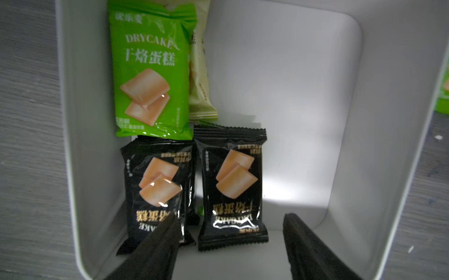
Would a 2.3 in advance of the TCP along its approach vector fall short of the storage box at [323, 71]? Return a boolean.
True
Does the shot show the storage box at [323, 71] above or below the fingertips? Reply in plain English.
The storage box at [323, 71] appears above the fingertips in the shot.
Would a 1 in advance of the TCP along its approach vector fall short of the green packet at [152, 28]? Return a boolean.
True
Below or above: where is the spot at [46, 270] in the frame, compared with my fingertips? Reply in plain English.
The spot at [46, 270] appears below the fingertips in the frame.
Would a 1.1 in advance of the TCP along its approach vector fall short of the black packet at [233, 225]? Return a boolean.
False
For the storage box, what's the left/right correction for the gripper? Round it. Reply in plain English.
The side offset from the fingertips to the storage box works out to 3 in right.
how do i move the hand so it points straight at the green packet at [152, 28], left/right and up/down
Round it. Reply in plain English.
The planar move that aligns the end effector with the green packet at [152, 28] is 2 in left and 4 in up.
